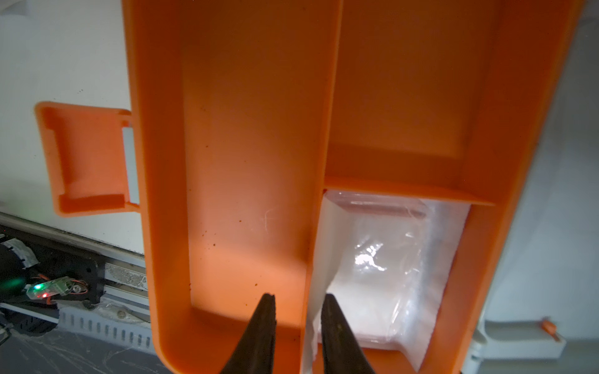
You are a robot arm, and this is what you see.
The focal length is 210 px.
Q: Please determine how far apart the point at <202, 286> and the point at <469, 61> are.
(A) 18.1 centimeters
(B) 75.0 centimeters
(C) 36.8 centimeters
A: (A) 18.1 centimeters
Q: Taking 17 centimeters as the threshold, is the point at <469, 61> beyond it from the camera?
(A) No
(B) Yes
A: (A) No
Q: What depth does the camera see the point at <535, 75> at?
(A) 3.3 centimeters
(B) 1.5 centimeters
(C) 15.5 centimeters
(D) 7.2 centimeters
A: (D) 7.2 centimeters
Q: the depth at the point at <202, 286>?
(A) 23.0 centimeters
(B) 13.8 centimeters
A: (B) 13.8 centimeters
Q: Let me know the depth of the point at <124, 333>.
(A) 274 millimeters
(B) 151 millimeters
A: (A) 274 millimeters
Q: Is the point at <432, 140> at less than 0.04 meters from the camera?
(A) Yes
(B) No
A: (B) No
